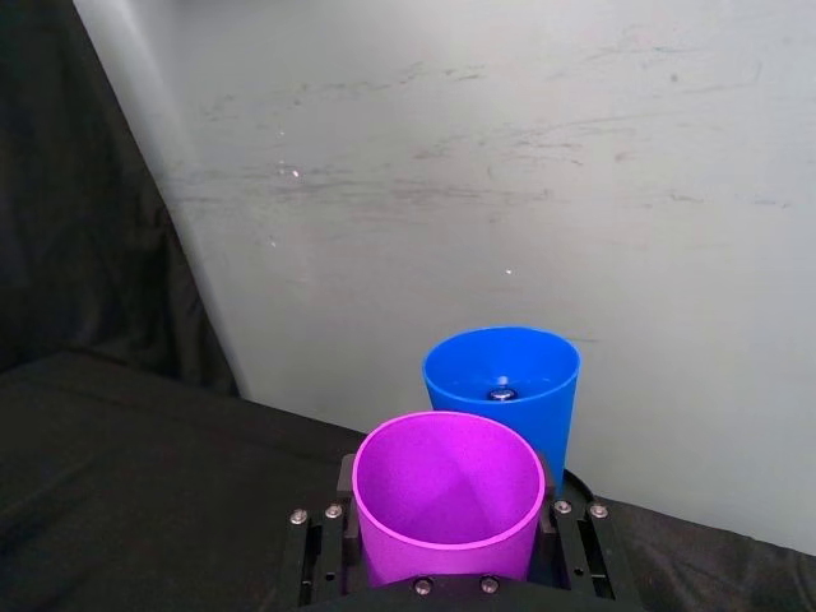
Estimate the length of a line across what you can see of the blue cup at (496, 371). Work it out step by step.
Physical size: about 6.3 cm
Edge pixels: (447, 339), (570, 419)
Size in the image = sqrt((570 - 447)^2 + (419 - 339)^2) = 147 px
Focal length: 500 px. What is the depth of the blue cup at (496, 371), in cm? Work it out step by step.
Distance from the camera = focal length * physical size / size in the image = 500 * 6.3 / 147 = 21.4 cm
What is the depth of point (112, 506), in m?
0.42
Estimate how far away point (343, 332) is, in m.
0.86
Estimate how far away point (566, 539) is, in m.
0.13
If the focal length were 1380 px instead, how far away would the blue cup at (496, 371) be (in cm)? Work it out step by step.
Distance from the camera = focal length * physical size / size in the image = 1380 * 6.3 / 147 = 59.1 cm
